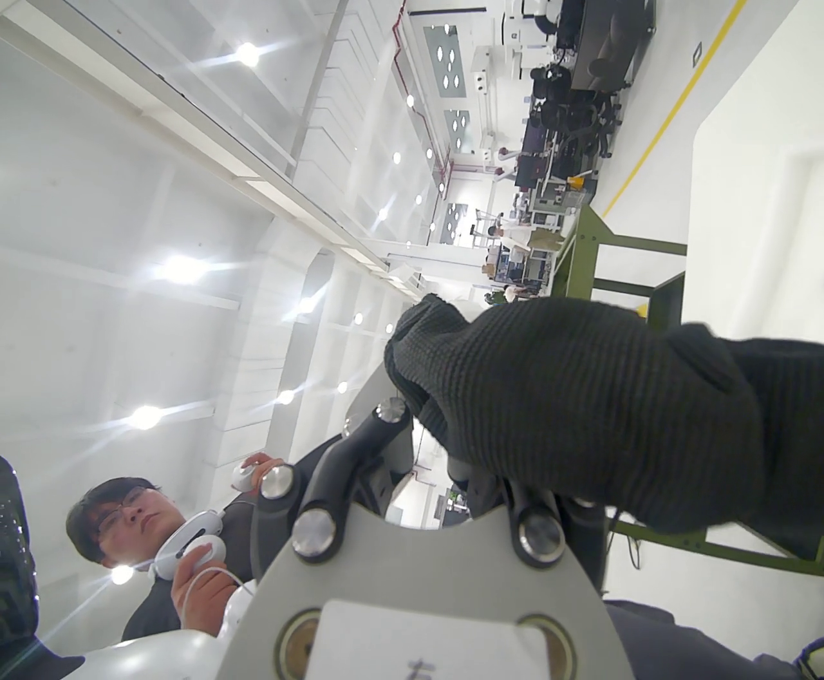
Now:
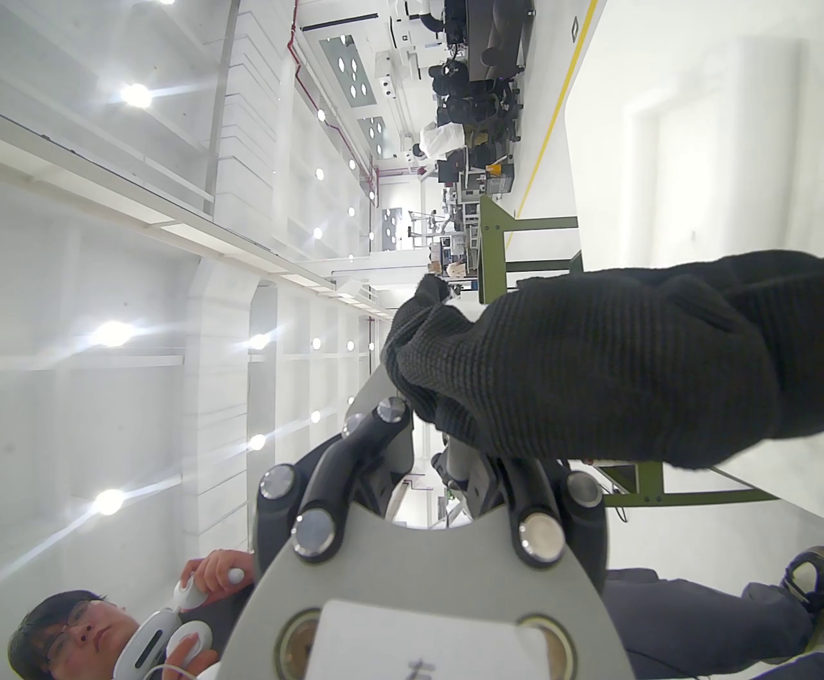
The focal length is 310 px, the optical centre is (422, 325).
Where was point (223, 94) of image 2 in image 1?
[324, 66]
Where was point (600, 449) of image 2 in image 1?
on the gripper
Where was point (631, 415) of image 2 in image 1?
moved
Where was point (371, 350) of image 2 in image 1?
hidden
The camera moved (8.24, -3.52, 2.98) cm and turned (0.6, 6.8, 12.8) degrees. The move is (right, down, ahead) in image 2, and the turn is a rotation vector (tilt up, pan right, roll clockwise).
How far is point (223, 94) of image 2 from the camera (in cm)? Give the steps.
Match in image 1: (324, 66)
Lens distortion: too large to triangulate
Estimated depth: about 402.6 cm
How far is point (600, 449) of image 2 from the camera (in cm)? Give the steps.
Match in image 1: it moves with the camera, so can't triangulate
Estimated depth: about 8.2 cm
